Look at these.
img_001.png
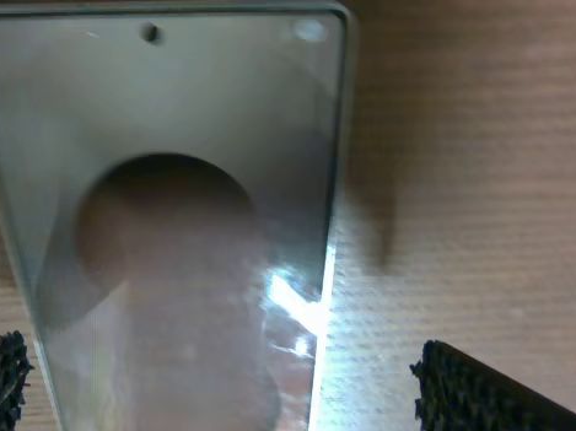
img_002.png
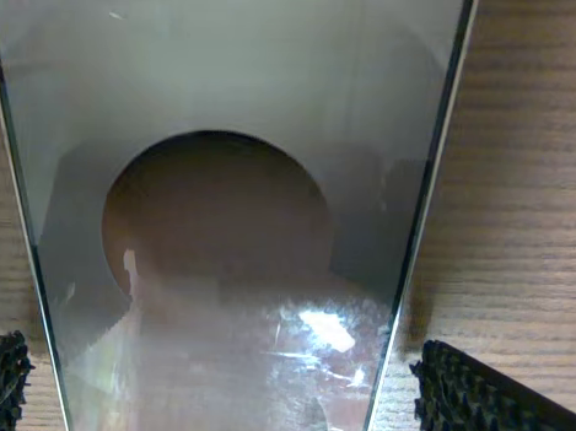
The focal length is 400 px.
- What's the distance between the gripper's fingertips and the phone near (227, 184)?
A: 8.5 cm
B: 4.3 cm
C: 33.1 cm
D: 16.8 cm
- B: 4.3 cm
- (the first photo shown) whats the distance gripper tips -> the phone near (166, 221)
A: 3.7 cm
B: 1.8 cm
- A: 3.7 cm
